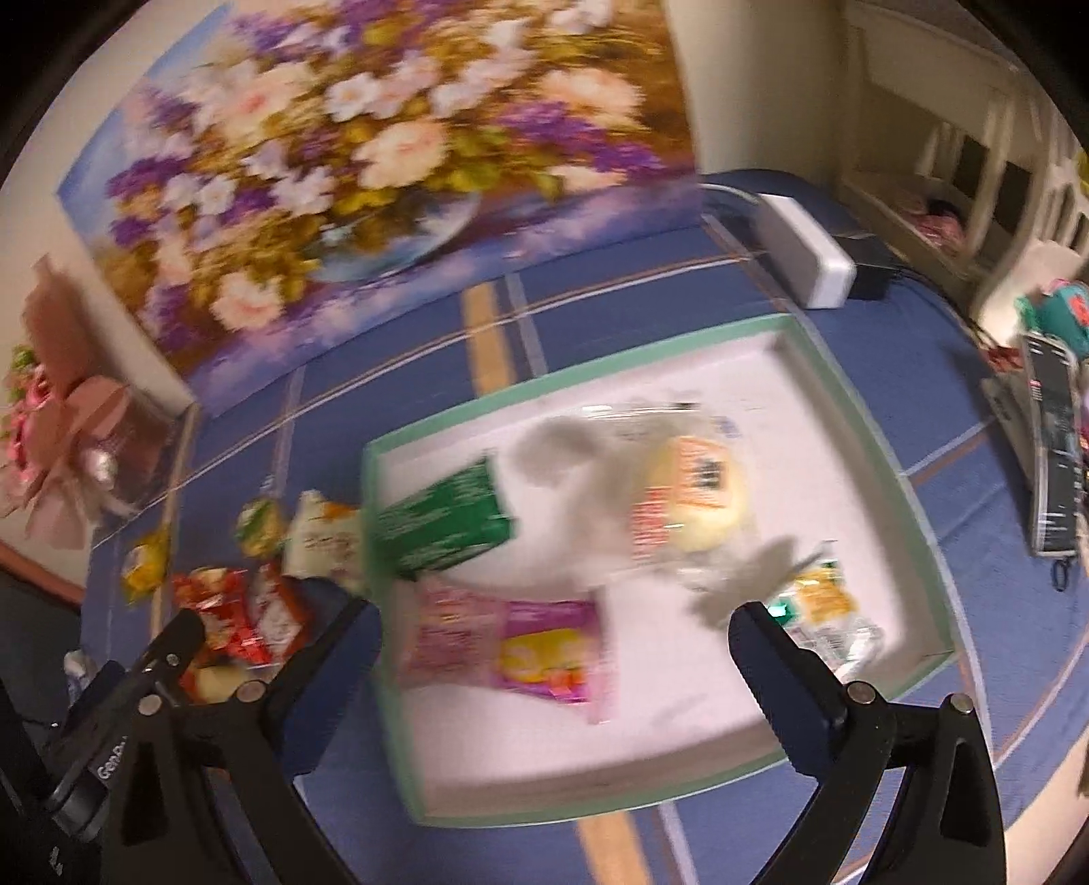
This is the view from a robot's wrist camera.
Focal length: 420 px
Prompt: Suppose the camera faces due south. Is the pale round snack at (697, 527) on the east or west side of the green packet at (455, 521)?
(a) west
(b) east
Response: a

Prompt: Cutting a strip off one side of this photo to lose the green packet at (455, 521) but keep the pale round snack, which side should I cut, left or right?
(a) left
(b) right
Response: a

